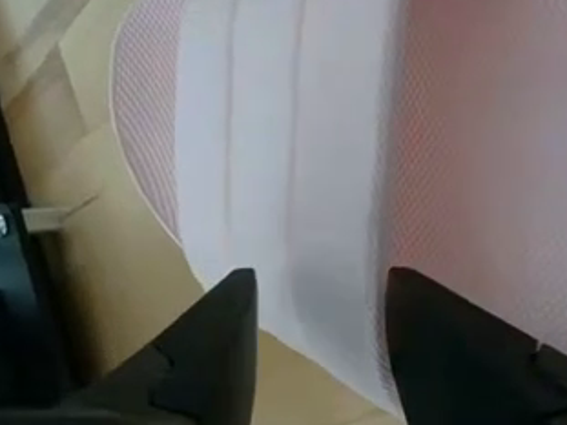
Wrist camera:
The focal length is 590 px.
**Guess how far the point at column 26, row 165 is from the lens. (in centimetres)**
27.1 cm

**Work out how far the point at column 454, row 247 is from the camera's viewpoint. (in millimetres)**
118 mm

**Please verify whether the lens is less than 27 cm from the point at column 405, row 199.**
Yes

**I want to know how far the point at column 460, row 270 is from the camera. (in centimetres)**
11.8 cm

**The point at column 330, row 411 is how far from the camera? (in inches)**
6.8 in

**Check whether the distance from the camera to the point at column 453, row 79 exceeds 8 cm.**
Yes

